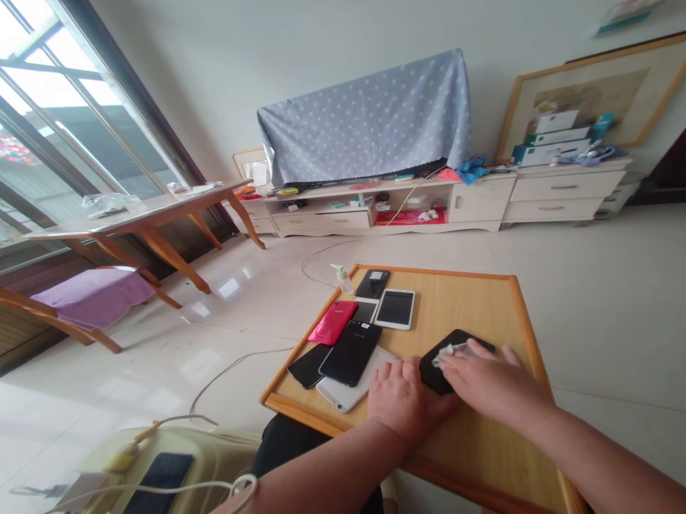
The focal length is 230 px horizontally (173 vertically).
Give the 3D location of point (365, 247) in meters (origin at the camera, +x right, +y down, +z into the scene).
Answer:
(0.173, -0.100, 1.822)

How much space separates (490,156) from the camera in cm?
174.4

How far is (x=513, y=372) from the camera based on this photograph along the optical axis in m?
0.305

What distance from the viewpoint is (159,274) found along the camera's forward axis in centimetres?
216.0

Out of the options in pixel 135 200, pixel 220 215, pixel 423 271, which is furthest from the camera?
pixel 220 215

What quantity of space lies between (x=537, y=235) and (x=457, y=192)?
2.174ft

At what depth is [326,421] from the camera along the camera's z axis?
0.354 meters

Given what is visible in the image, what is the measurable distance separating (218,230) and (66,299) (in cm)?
167.0

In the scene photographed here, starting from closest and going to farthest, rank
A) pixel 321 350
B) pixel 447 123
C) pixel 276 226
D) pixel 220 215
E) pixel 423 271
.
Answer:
pixel 321 350 → pixel 423 271 → pixel 447 123 → pixel 276 226 → pixel 220 215

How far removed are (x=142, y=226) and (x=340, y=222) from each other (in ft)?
4.243

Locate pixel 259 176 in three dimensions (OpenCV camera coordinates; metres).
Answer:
(-1.703, -2.160, 4.576)

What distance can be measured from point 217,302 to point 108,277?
26.10 inches

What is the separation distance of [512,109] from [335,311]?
6.454 feet

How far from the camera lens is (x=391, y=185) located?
1794 mm

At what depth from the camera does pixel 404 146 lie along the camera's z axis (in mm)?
1602

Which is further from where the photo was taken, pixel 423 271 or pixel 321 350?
pixel 423 271

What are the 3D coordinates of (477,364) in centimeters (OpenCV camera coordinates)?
(18.5, 19.9, 32.3)

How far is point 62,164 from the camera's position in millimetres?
1479

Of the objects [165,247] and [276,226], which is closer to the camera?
[165,247]

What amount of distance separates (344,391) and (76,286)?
5.762ft

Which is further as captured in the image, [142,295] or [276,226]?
[276,226]

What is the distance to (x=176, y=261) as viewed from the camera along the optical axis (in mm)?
1467

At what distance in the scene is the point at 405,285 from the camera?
640mm
